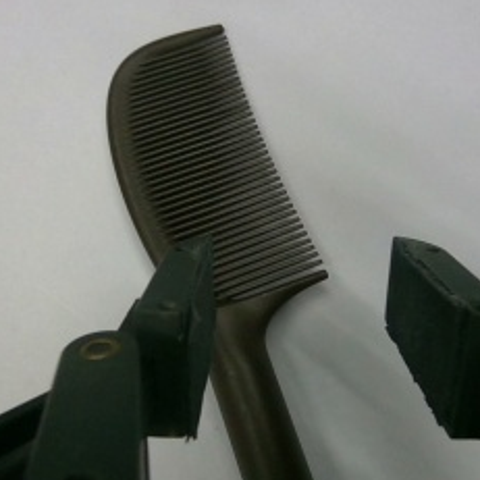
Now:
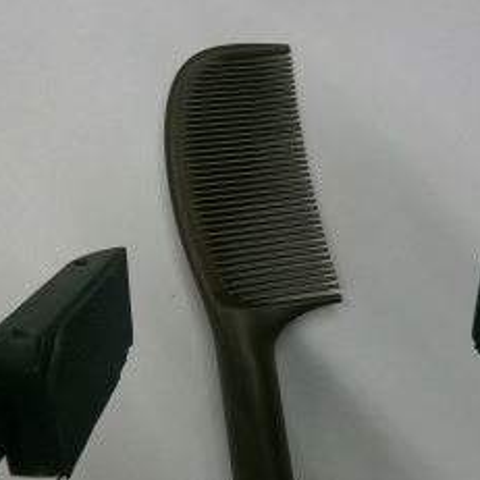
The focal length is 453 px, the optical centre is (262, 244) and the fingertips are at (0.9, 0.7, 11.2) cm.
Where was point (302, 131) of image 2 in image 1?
[253, 109]
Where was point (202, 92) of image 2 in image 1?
[141, 92]
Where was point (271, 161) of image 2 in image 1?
[225, 146]
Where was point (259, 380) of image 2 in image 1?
[253, 380]
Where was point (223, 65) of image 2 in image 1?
[157, 61]
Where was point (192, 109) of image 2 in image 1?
[133, 109]
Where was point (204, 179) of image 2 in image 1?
[157, 175]
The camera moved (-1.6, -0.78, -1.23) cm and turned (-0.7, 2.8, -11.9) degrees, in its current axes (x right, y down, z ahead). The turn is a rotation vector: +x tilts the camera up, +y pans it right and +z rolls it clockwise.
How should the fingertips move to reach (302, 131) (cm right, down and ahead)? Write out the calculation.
Match in image 1: (253, 109)
Lens distortion: small
With the camera's turn undone = (253, 109) rotated by (0.7, -2.8, 11.9) degrees = (260, 102)
Shift in x = 260 - 302 = -42 px
Pixels from centre = 260 - 262 = -2 px
Depth = (focal length * move right - pixels from centre * move ahead) / shift = (453 * (-1.6) - (-2) * (-1.23)) / (-42) = (-724.8 - 2.46) / (-42) = -727.26 / (-42) = 17.3 cm
Right of the camera = (x - centre x) * depth / focal length = (302 - 262) * 17.3 / 453 = 1.5 cm
Down from the camera = (y - centre y) * depth / focal length = (131 - 244) * 17.3 / 453 = -4.3 cm
Offset = (right, down, depth) - fingertips = (1.5, -4.3, 17.3) - (0.9, 0.7, 11.2) = (0.6, -5.0, 6.1) cm
Would the fingertips close on that exact spot? no
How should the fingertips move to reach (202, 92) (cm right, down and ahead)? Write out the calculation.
Match in image 1: (141, 92)
Lens distortion: small
With the camera's turn undone = (141, 92) rotated by (0.7, -2.8, 11.9) degrees = (152, 59)
Shift in x = 152 - 202 = -50 px
Pixels from centre = 152 - 262 = -110 px
Depth = (focal length * move right - pixels from centre * move ahead) / shift = (453 * (-1.6) - (-110) * (-1.23)) / (-50) = (-724.8 - 135.3) / (-50) = -860.1 / (-50) = 17.2 cm
Right of the camera = (x - centre x) * depth / focal length = (202 - 262) * 17.2 / 453 = -2.3 cm
Down from the camera = (y - centre y) * depth / focal length = (92 - 244) * 17.2 / 453 = -5.8 cm
Offset = (right, down, depth) - fingertips = (-2.3, -5.8, 17.2) - (0.9, 0.7, 11.2) = (-3.2, -6.5, 6.0) cm
Would the fingertips close on that exact spot? no
